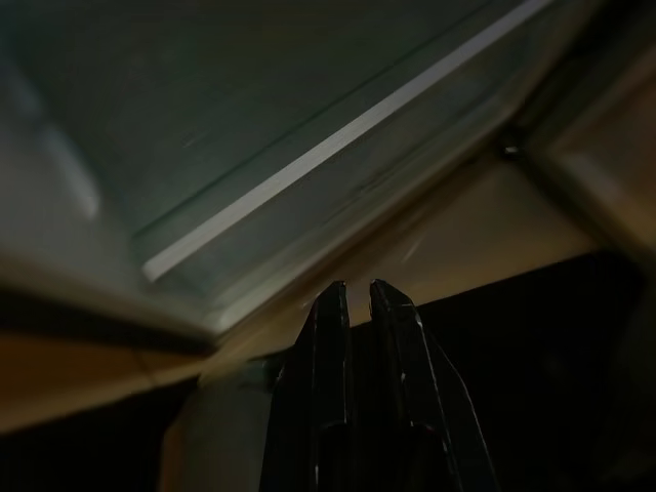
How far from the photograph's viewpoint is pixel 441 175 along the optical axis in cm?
55.2

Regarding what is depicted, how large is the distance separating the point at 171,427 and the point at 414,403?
1.630 ft

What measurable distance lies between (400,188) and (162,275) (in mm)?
322

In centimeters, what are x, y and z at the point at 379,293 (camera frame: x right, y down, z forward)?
(1.0, 1.1, 9.3)

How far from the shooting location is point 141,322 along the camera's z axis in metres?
0.246

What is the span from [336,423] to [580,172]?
555 millimetres

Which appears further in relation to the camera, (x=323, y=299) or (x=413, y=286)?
(x=413, y=286)

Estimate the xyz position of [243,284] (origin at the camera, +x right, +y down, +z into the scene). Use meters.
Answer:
(-0.095, 0.042, 0.437)

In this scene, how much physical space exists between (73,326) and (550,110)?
0.534 meters

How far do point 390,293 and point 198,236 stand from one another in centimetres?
18.0

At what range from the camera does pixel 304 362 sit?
8.0 centimetres

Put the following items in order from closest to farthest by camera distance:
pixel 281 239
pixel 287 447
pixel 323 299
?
pixel 287 447
pixel 323 299
pixel 281 239

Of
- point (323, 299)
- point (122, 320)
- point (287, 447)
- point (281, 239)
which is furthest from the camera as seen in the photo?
point (281, 239)

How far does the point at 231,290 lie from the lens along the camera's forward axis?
1.419ft

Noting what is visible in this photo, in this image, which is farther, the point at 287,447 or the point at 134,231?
the point at 134,231

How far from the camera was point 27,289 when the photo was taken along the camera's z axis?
0.149 meters

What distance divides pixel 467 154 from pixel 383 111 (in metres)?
0.310

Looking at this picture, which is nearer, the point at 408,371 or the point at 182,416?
the point at 408,371

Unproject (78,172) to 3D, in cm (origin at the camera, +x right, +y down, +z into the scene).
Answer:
(-15.8, -4.5, 25.4)

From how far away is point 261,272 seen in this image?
1.453 ft

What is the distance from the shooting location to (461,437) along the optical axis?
0.065m

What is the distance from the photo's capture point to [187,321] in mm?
327

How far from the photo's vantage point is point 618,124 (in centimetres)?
43.5
